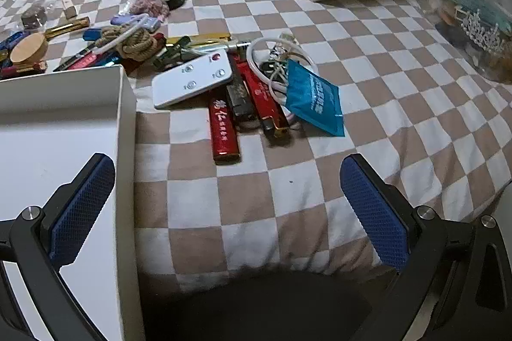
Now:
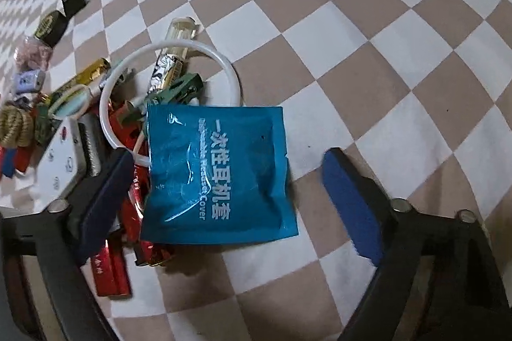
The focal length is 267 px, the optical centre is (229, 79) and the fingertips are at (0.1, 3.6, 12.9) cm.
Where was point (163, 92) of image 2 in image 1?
[281, 61]
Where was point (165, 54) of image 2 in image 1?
[280, 46]
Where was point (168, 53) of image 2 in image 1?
[281, 46]
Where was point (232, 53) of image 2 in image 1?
[315, 60]
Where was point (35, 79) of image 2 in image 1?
[153, 23]
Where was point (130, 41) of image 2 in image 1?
[248, 32]
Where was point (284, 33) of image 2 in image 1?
[342, 61]
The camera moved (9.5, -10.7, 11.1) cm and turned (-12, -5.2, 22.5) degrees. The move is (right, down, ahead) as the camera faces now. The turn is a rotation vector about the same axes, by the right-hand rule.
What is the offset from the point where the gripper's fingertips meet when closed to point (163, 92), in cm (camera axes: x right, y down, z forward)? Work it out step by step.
Match in image 1: (281, 61)
Lens distortion: small
Corrected for the turn = (281, 61) rotated by (12, 5.2, -22.5) degrees = (286, -22)
Shift in x = 286 - 163 = 123 px
Pixels from centre = 286 - 229 = 57 px
Depth = (focal length * move right - pixels from centre * move ahead) / shift = (267 * 9.5 - 57 * 11.1) / 123 = (2536.5 - 632.7) / 123 = 1903.8 / 123 = 15.5 cm
Right of the camera = (x - centre x) * depth / focal length = (163 - 229) * 15.5 / 267 = -3.8 cm
Down from the camera = (y - centre y) * depth / focal length = (92 - 79) * 15.5 / 267 = 0.8 cm
Offset = (right, down, depth) - fingertips = (-3.8, 0.8, 15.5) - (0.1, 3.6, 12.9) = (-3.9, -2.8, 2.6) cm
Between the fingers? no
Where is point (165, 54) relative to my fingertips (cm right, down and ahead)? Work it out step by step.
Match in image 1: (280, 46)
Lens distortion: small
Corrected for the turn = (280, 46) rotated by (12, 5.2, -22.5) degrees = (279, -37)
Shift in x = 279 - 165 = 114 px
Pixels from centre = 279 - 229 = 50 px
Depth = (focal length * move right - pixels from centre * move ahead) / shift = (267 * 9.5 - 50 * 11.1) / 114 = (2536.5 - 555) / 114 = 1981.5 / 114 = 17.4 cm
Right of the camera = (x - centre x) * depth / focal length = (165 - 229) * 17.4 / 267 = -4.2 cm
Down from the camera = (y - centre y) * depth / focal length = (54 - 79) * 17.4 / 267 = -1.6 cm
Offset = (right, down, depth) - fingertips = (-4.2, -1.6, 17.4) - (0.1, 3.6, 12.9) = (-4.3, -5.2, 4.5) cm
Between the fingers? no
